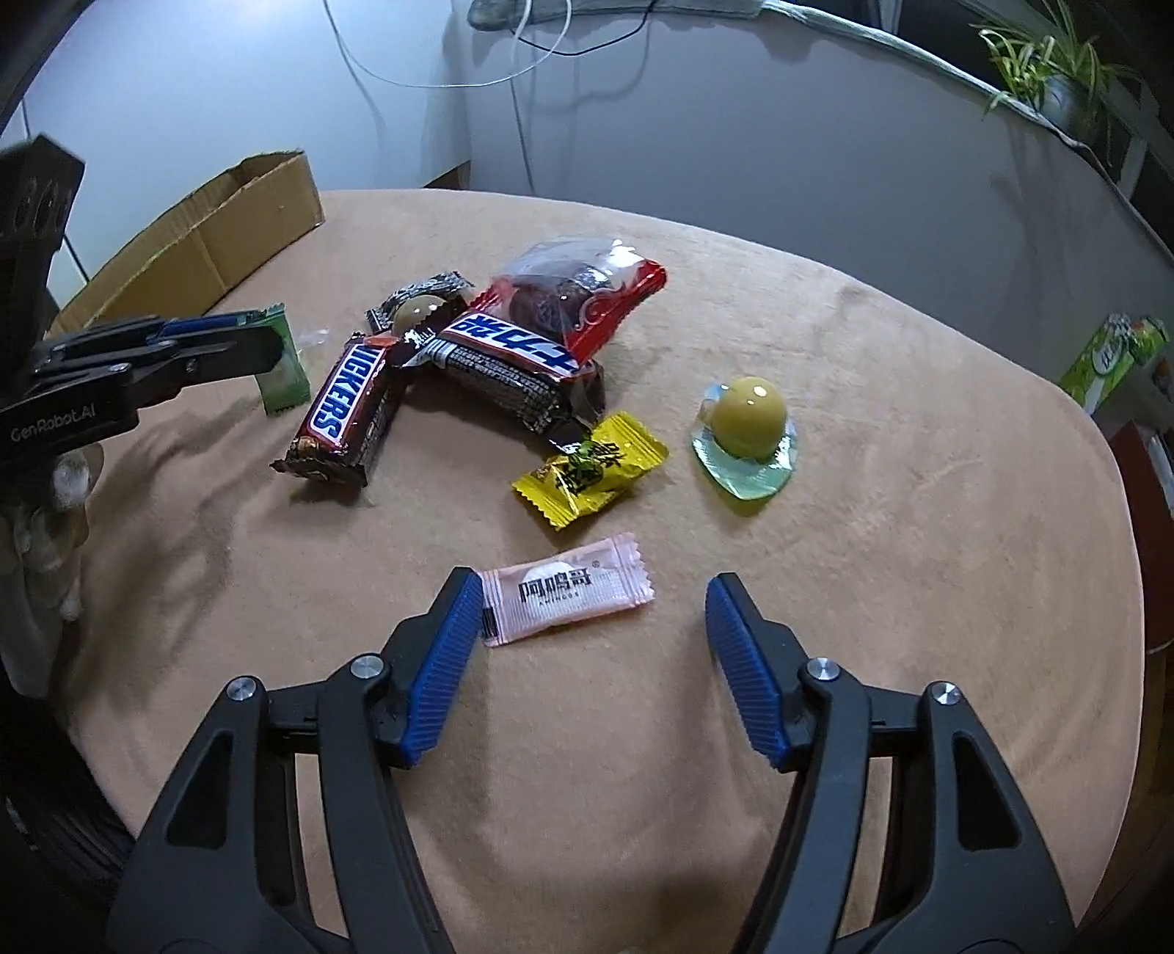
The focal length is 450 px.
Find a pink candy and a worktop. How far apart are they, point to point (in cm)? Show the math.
Pink candy: pixel (565, 591), depth ≈ 12.2 cm
Worktop: pixel (916, 514), depth ≈ 13.8 cm
Difference across the image ≈ 13.1 cm
Depth difference = 13.8 − 12.2 = 1.6 cm
Straight-line distance = √(difference across the image² + depth difference²) = √(13.1² + 1.6²) = 13.2 cm
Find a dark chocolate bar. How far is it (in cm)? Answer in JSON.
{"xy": [513, 360], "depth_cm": 14.6}
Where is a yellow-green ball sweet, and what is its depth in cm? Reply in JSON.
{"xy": [748, 418], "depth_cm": 14.3}
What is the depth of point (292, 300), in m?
0.21
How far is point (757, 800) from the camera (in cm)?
9.1
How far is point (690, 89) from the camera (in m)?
0.44
